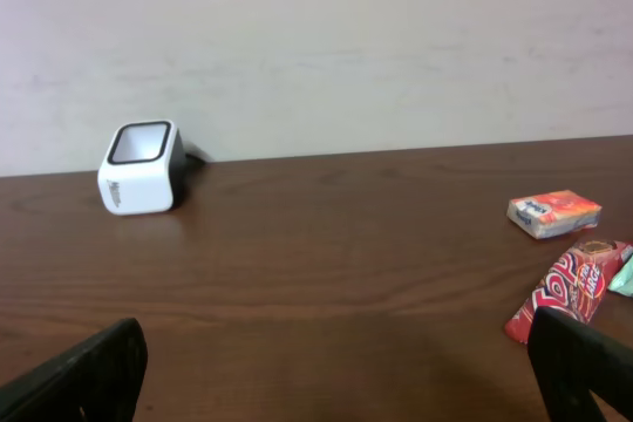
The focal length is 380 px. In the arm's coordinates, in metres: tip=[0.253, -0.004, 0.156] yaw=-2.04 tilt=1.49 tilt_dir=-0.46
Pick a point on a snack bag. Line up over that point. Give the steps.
Snack bag: at (570, 291)
Spot straight below the gripper: below the image
Offset right in the image ≈ 0.184 m
Offset up in the image ≈ 0.171 m
Image right, in the arm's axes = (cos(yaw), sin(yaw)) = (cos(-2.04), sin(-2.04)) = (-0.452, -0.892)
Image up, in the arm's axes = (-sin(yaw), cos(yaw)) = (0.892, -0.452)
Move = offset right × image right + offset up × image up = 0.184 × (-0.452, -0.892) + 0.171 × (0.892, -0.452) = (0.069, -0.241) m
Target = tip + move = (0.253, -0.004) + (0.069, -0.241) = (0.322, -0.245) m
Distance to move = √(0.069² + (-0.241)²) = 0.251 m
Lined up before moving (within 0.02 m)? 0.251 ≥ 0.02, so no
